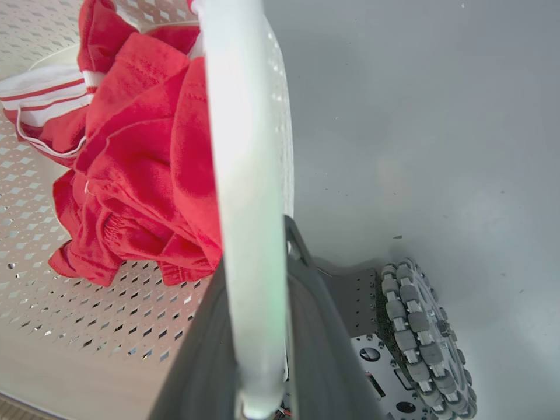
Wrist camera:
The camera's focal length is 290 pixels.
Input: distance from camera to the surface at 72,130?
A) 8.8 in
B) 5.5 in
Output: A
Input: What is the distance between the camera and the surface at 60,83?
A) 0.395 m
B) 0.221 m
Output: B
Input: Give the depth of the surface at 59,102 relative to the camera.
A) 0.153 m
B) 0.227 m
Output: B
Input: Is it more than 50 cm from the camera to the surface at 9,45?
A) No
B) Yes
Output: A
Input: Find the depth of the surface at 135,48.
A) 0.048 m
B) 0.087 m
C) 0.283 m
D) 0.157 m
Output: D
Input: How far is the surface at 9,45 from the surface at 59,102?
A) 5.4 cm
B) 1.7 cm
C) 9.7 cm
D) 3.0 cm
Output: A
